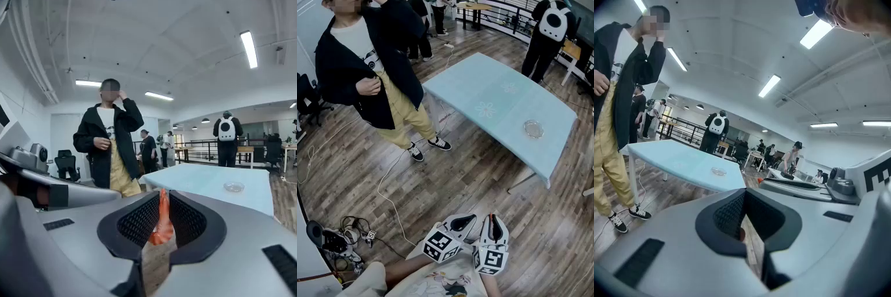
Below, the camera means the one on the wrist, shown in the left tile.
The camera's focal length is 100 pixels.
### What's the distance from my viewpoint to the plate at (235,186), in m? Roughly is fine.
I'd estimate 0.5m.

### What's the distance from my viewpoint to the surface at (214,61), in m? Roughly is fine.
I'd estimate 1.9m.

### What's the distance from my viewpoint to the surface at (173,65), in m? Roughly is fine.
I'd estimate 2.4m.

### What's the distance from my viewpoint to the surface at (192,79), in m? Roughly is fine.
I'd estimate 3.0m.

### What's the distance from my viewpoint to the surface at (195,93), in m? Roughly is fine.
I'd estimate 3.4m.

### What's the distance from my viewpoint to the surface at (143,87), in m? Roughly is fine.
I'd estimate 3.6m.

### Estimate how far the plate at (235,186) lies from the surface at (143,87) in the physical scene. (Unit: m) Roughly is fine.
Best guess: 4.2m.

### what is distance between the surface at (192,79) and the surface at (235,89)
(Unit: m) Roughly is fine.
Somewhere around 1.6m.

